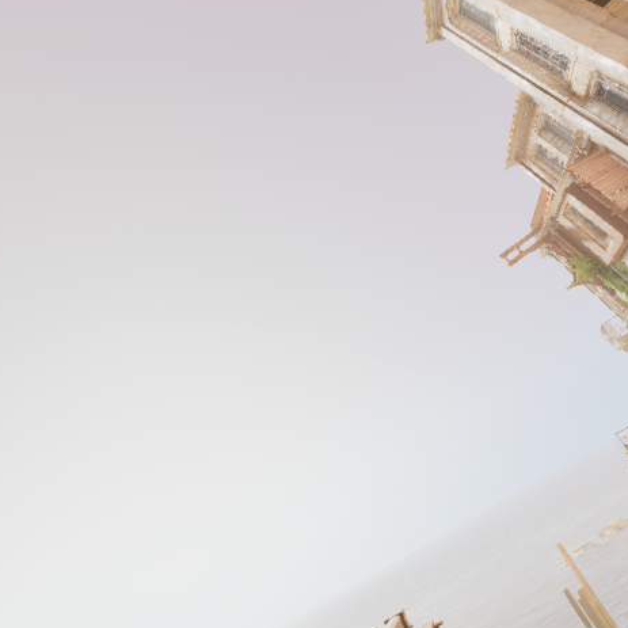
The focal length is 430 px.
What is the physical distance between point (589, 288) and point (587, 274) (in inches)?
212

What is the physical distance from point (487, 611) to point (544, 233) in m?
56.0

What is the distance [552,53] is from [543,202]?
15.5m

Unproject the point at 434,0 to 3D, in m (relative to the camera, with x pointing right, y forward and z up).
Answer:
(5.57, 19.01, 14.71)

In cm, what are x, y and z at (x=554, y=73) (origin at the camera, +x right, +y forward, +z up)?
(913, 1631, 935)

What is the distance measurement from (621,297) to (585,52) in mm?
16757

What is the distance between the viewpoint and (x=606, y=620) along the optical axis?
31.7 metres

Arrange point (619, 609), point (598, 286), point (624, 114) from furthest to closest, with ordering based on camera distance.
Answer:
point (619, 609), point (598, 286), point (624, 114)

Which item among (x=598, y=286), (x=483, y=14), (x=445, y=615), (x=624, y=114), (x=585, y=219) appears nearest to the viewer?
(x=624, y=114)

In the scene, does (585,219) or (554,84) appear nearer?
(554,84)

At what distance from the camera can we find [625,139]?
15068 mm

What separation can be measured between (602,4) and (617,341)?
1808 cm

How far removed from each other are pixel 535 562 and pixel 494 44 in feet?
283

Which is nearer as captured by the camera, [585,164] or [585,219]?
[585,164]

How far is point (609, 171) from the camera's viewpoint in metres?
21.9

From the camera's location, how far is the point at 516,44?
16.8m

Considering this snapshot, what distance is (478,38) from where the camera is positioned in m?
18.4

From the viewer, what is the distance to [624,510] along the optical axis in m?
81.5

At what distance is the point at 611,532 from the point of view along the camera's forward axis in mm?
62035

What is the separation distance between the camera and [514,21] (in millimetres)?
15678

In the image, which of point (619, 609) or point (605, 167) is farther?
point (619, 609)

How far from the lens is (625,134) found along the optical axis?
1480 centimetres

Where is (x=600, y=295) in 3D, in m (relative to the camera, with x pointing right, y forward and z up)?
(19.31, 31.01, 1.70)
